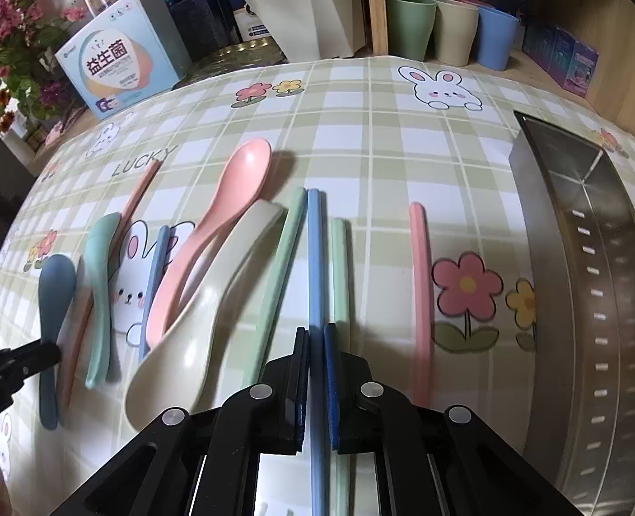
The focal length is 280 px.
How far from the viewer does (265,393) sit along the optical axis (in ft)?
0.242

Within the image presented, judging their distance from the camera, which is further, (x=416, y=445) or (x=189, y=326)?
(x=189, y=326)

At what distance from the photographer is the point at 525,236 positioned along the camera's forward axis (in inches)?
5.42

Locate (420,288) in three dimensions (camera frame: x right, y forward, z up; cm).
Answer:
(5.1, 13.1, -1.5)

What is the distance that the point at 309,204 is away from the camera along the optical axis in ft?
0.547

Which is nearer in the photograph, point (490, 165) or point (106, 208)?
point (490, 165)

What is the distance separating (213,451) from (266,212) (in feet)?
0.411

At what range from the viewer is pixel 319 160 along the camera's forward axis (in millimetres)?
188

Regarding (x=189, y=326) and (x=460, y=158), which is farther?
(x=460, y=158)

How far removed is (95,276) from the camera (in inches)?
6.19

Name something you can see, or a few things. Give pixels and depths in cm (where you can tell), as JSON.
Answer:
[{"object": "cream spoon", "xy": [198, 333], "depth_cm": 12.4}, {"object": "pink spoon", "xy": [242, 176], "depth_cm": 17.1}, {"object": "blue chopstick", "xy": [317, 265], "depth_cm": 14.6}, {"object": "steel tray", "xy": [599, 288]}, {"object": "bench", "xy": [365, 120], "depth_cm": 20.7}]

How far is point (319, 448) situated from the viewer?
0.102 m

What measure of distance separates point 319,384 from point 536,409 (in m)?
0.110

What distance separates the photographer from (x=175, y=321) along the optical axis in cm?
12.9

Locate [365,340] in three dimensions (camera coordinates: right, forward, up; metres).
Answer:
(0.022, 0.125, -0.038)

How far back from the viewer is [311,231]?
0.515 ft

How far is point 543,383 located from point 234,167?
220 mm

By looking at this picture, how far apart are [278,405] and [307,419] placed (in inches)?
1.96
